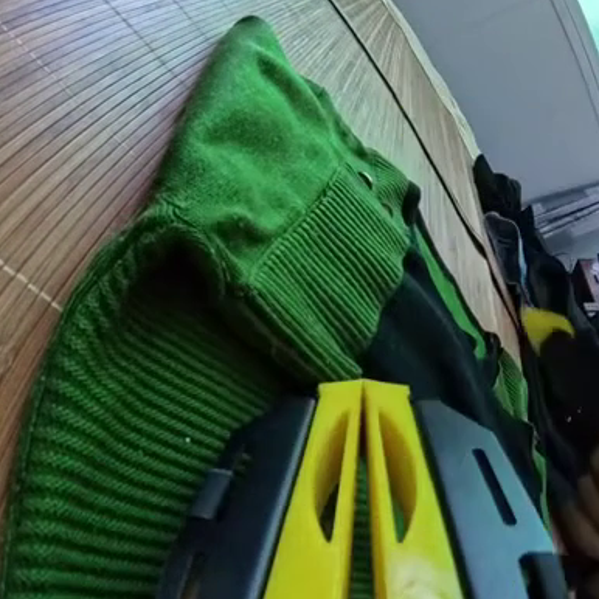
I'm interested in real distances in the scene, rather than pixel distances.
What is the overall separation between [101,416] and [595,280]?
3258 mm

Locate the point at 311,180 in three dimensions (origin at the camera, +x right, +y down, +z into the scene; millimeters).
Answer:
(7, -82, 299)

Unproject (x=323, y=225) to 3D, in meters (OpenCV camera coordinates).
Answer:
(0.015, -0.048, 0.284)

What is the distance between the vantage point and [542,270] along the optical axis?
1.088m

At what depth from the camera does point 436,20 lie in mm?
2446

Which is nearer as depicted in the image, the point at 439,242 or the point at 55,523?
the point at 55,523

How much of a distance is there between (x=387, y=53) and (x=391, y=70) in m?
0.079

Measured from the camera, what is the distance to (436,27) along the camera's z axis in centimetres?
247.5

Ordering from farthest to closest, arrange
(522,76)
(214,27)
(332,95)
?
(522,76) > (332,95) > (214,27)

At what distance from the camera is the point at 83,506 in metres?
0.119

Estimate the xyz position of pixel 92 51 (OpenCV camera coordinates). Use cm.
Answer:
(-11.5, -14.0, 21.4)

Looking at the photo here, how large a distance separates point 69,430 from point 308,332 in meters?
0.125

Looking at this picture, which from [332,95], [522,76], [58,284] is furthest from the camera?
[522,76]

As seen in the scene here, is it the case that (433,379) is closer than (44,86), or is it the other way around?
(44,86)

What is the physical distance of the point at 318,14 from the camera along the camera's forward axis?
1.922 ft

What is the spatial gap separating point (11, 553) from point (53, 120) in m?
0.175

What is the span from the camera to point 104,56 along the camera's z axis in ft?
0.722

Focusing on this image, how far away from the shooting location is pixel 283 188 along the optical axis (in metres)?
0.269

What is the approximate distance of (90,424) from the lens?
0.133 m

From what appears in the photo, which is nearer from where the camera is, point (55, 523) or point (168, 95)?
point (55, 523)

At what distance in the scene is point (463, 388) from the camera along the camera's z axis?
38.4 centimetres

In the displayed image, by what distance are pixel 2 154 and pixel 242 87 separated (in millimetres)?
160

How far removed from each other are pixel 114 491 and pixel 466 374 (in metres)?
0.346
